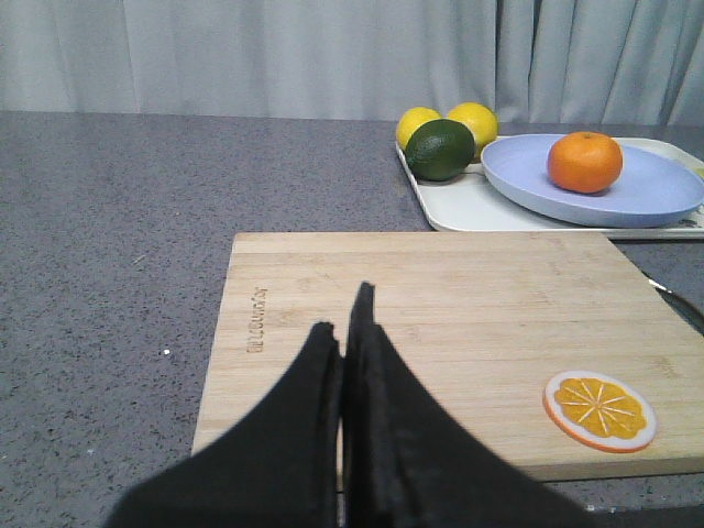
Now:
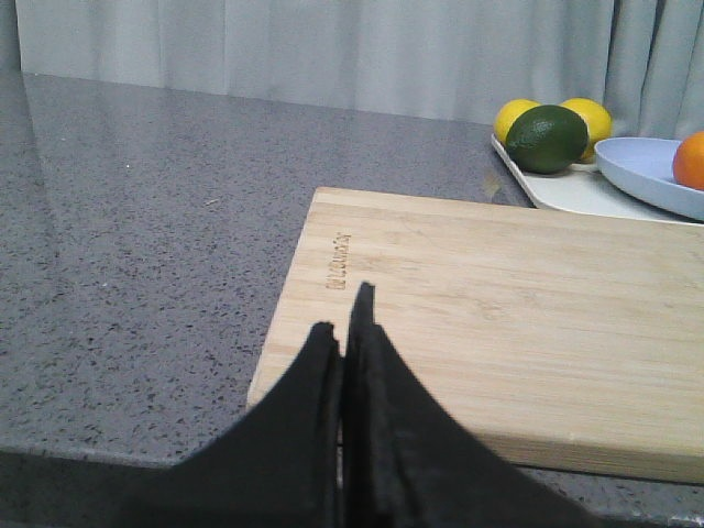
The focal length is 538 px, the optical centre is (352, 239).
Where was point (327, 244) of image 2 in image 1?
[246, 303]
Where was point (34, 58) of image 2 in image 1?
out of view
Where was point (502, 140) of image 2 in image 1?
[403, 150]
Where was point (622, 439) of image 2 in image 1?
hidden
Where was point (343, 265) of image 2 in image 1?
[261, 324]
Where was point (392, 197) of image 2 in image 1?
[303, 236]
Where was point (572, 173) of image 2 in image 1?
[465, 176]
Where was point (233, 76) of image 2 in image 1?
[145, 95]
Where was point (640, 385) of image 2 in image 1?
[489, 408]
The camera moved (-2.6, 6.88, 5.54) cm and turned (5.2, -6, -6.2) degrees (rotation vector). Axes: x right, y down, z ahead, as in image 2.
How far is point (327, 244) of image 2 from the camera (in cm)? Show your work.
Match in image 1: (246, 303)
Lens distortion: small
Without the rotation = (246, 303) rotated by (-5.2, 6, 6.2) degrees = (294, 343)
Parallax in y = 343 - 244 = 99 px
Pixels from centre = 343 - 239 = 104 px
Depth = (focal length × move down - pixels from centre × move ahead) / parallax = (538 × 6.88 - 104 × 5.54) / 99 = (3701.44 - 576.16) / 99 = 3125.28 / 99 = 31.6 cm
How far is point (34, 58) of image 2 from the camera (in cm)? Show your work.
Match in image 1: out of view, so can't triangulate
Depth ≈ 76.9 cm
